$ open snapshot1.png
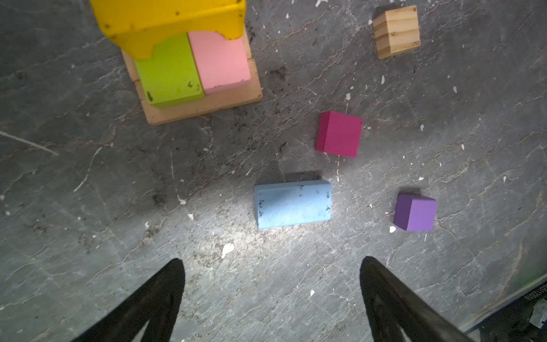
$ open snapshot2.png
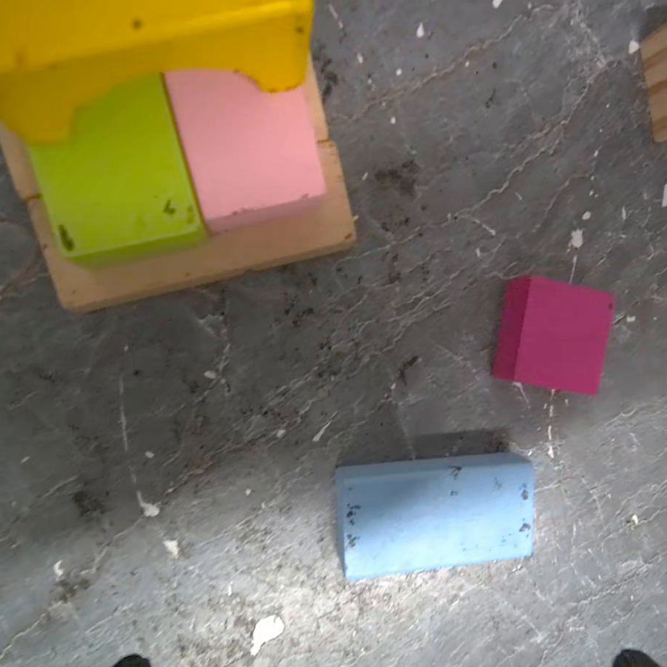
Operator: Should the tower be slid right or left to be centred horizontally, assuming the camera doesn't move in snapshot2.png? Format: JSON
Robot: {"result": "right"}
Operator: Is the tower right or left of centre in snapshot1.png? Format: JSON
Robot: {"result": "left"}
